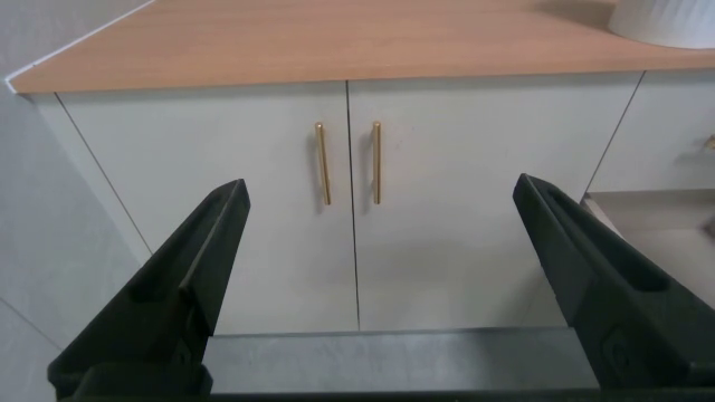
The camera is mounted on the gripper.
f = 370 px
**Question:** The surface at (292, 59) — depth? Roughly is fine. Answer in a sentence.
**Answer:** I'd say 0.49m.

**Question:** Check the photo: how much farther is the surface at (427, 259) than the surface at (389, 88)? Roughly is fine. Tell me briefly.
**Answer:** Approximately 0.24m.

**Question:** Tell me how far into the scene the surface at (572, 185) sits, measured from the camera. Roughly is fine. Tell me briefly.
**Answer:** Roughly 0.61m from the viewpoint.

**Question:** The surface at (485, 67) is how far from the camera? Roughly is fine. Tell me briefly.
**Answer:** Close to 0.47m.

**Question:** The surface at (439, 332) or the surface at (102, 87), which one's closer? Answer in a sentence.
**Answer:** The surface at (102, 87) is the nearer one.

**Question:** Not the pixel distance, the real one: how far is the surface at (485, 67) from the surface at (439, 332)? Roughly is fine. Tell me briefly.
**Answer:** ~0.75m

